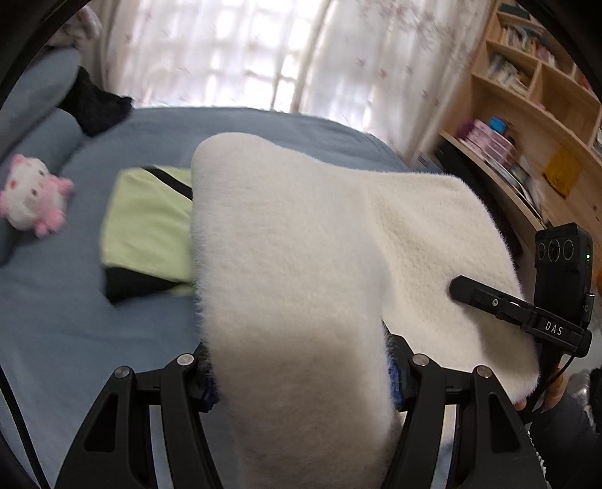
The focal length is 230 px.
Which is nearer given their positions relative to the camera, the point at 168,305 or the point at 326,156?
the point at 168,305

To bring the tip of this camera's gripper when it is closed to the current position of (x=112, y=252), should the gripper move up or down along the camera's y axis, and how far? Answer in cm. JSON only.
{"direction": "up", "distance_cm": 4.0}

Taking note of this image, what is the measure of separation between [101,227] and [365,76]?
1.319 meters

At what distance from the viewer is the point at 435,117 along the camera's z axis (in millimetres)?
1054

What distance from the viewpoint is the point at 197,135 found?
0.668 m

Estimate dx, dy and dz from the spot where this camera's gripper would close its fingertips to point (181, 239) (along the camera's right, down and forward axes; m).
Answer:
(-0.207, -0.063, 0.239)

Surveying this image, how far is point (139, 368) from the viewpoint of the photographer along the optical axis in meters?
0.240

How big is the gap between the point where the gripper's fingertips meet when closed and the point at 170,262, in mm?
294

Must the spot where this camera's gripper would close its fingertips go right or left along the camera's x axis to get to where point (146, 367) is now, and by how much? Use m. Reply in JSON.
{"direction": "left", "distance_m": 0.216}

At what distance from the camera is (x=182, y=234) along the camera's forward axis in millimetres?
375

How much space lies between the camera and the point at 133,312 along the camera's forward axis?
291 millimetres

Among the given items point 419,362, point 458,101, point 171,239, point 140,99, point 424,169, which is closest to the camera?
point 419,362

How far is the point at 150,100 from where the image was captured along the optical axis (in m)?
0.779

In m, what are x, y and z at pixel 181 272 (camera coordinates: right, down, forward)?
(-0.188, 0.027, 0.334)

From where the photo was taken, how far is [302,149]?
0.768 meters

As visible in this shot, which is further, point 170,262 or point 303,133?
point 303,133

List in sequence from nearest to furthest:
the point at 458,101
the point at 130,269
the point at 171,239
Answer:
the point at 130,269 → the point at 171,239 → the point at 458,101

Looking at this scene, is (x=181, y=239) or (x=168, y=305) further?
(x=181, y=239)

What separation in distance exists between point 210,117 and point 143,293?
0.838 meters

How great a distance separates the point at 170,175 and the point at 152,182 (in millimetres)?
58

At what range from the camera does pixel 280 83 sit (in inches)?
37.07

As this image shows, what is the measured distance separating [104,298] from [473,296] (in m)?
0.477

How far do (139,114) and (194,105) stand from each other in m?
0.305

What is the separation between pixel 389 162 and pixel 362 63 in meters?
0.585

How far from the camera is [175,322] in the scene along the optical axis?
0.308 metres

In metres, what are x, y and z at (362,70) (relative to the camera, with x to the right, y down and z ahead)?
(0.332, -0.977, 0.897)

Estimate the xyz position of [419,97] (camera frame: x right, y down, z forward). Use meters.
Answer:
(0.667, -0.882, 0.935)
